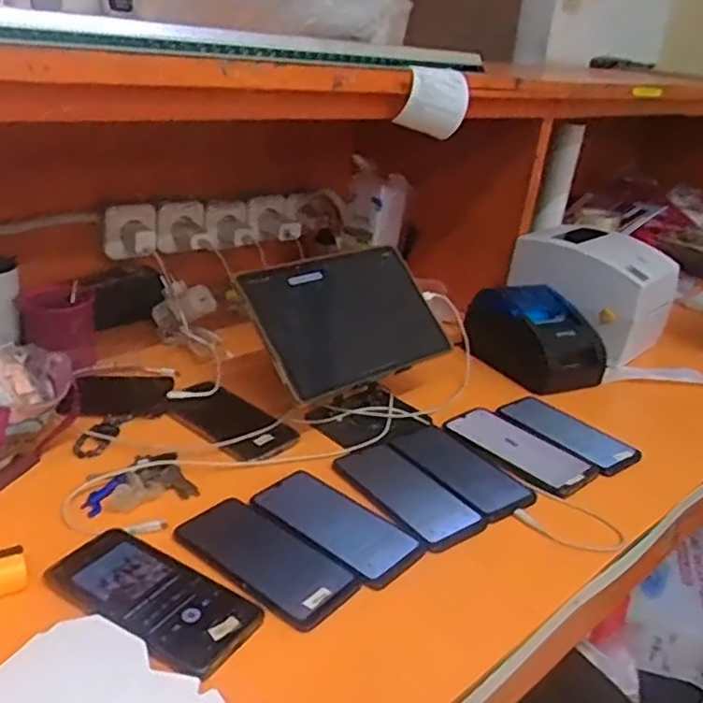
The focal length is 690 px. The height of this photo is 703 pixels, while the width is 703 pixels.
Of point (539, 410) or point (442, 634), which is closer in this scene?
point (442, 634)

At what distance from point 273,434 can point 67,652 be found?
34.1cm

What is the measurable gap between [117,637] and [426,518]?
0.975ft

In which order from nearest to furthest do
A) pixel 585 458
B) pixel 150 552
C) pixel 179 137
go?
pixel 150 552 → pixel 585 458 → pixel 179 137

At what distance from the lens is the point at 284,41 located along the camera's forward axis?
2.229 ft

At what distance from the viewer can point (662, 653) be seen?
1.409 m

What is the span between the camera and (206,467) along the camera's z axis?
27.86 inches

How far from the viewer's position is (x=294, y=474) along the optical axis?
2.326 ft

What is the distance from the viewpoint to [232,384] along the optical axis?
0.875 metres

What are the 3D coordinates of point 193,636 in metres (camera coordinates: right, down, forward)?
(-0.116, 0.210, 0.510)

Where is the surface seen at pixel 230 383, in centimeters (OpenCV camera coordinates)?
(-15.3, 4.1, 87.4)

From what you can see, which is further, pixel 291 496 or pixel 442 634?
pixel 291 496

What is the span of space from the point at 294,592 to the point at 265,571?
0.107ft

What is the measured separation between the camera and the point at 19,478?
2.227 feet

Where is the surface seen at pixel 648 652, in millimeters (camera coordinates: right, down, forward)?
(610, 617, 1419)

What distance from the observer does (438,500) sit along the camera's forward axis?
2.262 feet

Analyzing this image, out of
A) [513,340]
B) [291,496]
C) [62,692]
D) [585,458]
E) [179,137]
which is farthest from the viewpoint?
[179,137]

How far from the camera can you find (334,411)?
0.829 m

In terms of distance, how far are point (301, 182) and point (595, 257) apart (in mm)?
507

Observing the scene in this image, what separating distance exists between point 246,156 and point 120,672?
0.897 m

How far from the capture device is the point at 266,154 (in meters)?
1.165

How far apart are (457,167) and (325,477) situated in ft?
2.157

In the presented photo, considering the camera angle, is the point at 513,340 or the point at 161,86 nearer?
the point at 161,86
